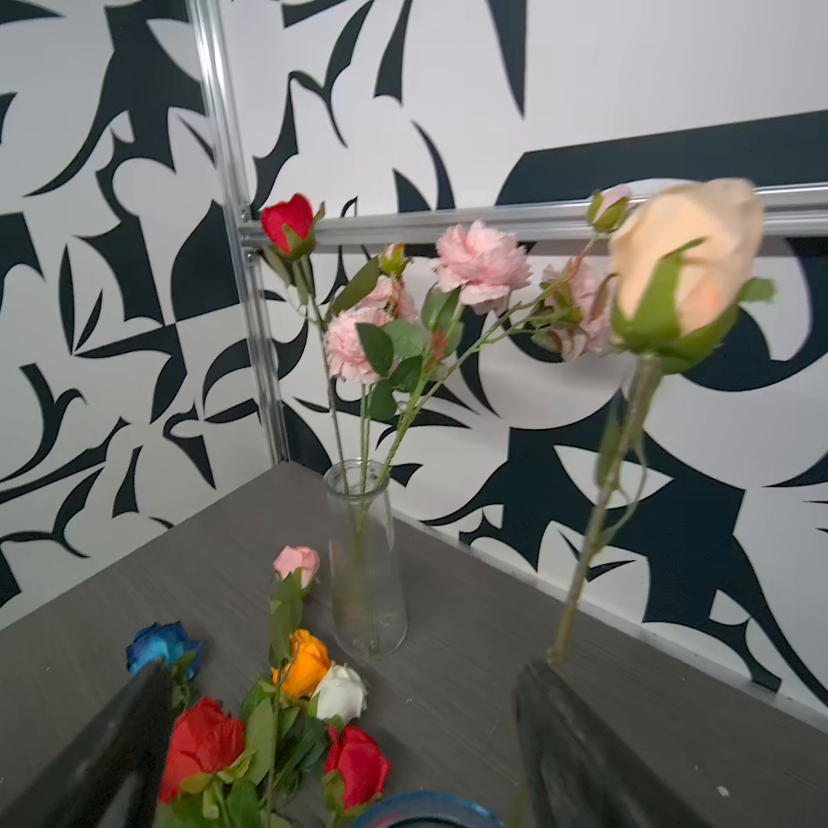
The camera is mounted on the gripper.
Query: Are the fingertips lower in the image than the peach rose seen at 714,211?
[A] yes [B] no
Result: A
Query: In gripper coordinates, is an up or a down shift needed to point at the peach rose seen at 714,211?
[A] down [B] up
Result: B
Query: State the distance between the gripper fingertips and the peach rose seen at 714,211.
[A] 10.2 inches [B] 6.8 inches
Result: B
